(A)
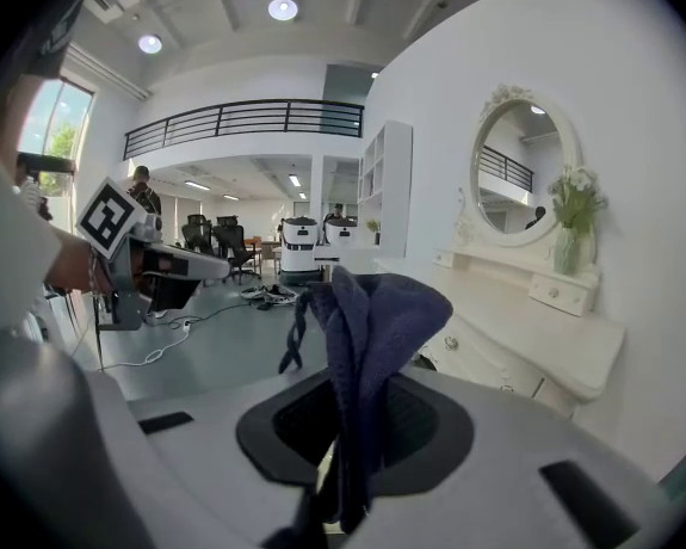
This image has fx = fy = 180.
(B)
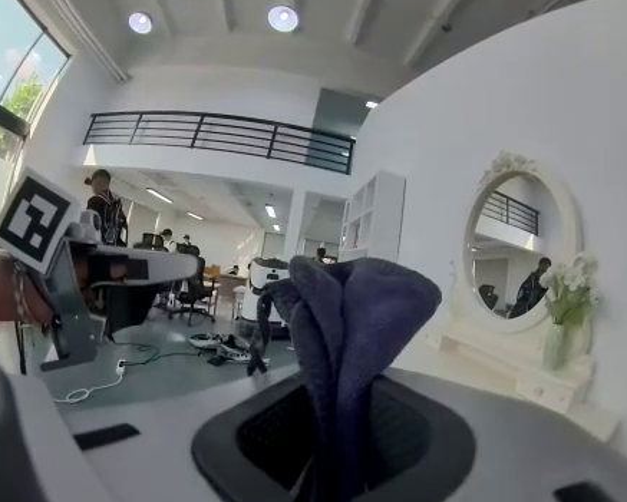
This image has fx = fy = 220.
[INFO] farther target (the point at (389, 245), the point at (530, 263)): point at (389, 245)
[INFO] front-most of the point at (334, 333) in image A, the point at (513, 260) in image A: point at (334, 333) in image A
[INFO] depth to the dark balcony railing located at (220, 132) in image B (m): 3.6
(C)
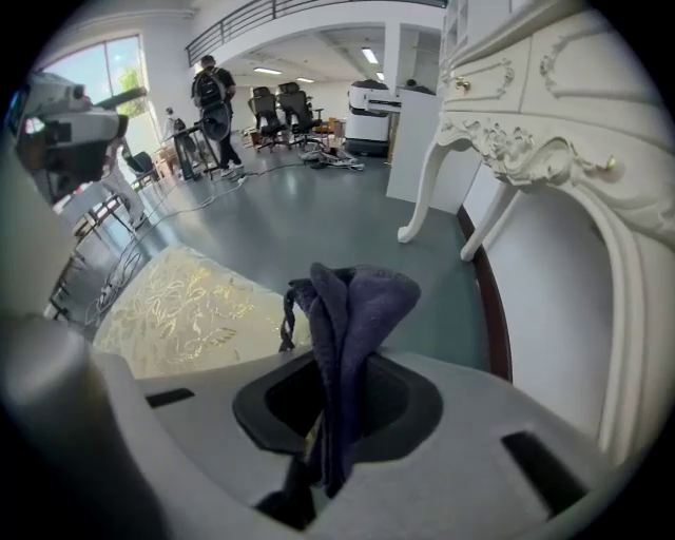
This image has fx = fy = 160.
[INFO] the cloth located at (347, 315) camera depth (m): 0.1
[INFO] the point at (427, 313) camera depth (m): 0.6
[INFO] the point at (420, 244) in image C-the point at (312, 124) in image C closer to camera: point at (420, 244) in image C
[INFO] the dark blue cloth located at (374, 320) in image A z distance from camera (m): 0.1
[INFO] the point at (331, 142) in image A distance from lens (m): 3.0
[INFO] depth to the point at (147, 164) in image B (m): 3.4
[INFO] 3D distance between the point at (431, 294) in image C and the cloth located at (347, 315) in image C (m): 0.7
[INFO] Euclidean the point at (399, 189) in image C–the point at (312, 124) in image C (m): 2.2
